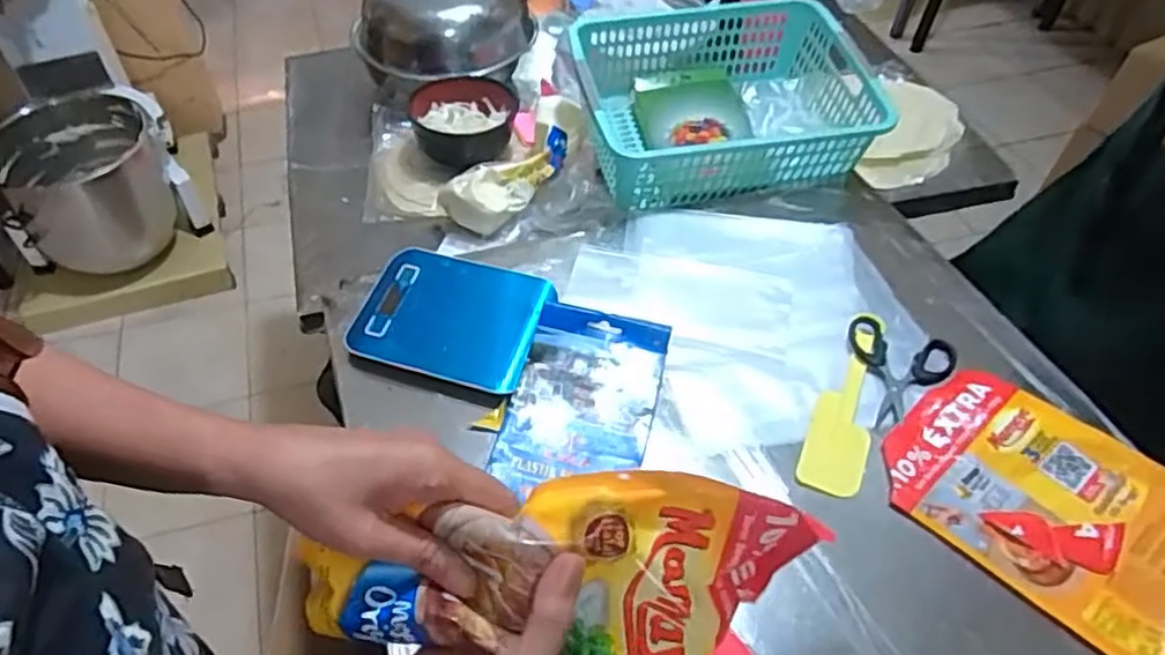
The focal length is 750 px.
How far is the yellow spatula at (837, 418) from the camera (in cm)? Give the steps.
Edges: (869, 315), (824, 495)
Actual span ≈ 15.9 cm
Apparent span = √((869 - 824)² + (495 - 315)²) = 186 px
Depth = focal length · actual span / apparent span = 750 · 15.9 / 186 = 64.1 cm
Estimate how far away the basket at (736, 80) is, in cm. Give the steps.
Edges: (585, 104), (894, 106)
Actual span ≈ 35.5 cm
Apparent span = √((894 - 585)² + (106 - 104)²) = 309 px
Depth = focal length · actual span / apparent span = 750 · 35.5 / 309 = 86.2 cm
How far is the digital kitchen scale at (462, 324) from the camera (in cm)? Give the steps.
Edges: (367, 297), (532, 342)
Actual span ≈ 16.2 cm
Apparent span = √((532 - 367)² + (342 - 297)²) = 171 px
Depth = focal length · actual span / apparent span = 750 · 16.2 / 171 = 71.1 cm
